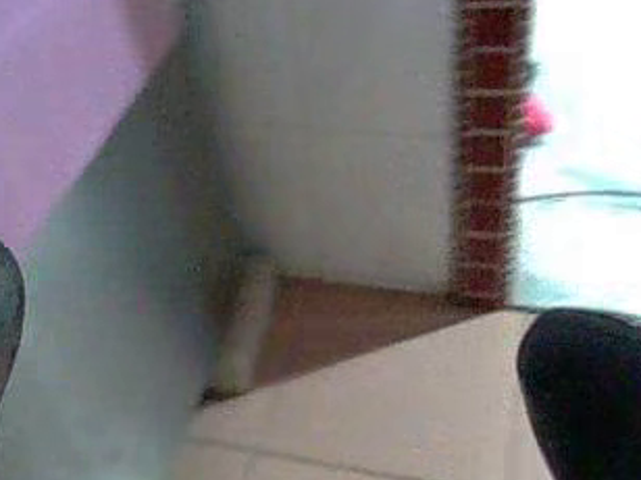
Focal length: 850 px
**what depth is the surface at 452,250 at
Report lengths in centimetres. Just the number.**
109.5

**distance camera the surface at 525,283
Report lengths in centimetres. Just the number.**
115.2

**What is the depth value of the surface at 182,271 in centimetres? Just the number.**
90.6

